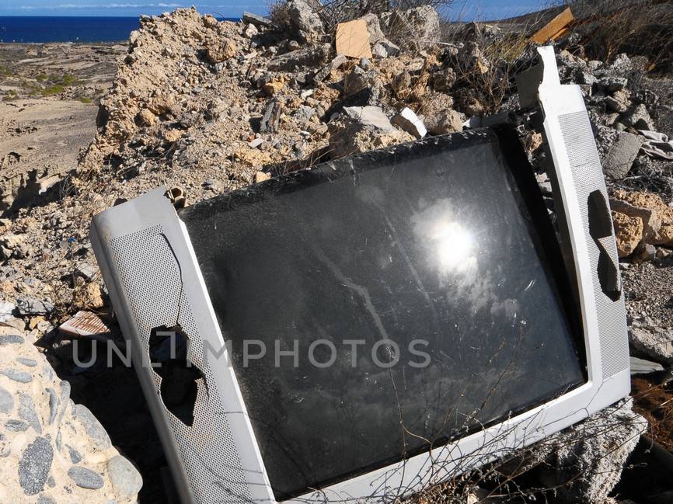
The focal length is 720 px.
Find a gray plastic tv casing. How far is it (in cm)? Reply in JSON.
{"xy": [221, 412], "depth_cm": 86.2}
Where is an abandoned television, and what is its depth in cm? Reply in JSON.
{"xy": [372, 320], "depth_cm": 90.9}
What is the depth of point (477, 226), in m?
0.94
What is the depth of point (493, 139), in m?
0.96
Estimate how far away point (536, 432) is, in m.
0.98
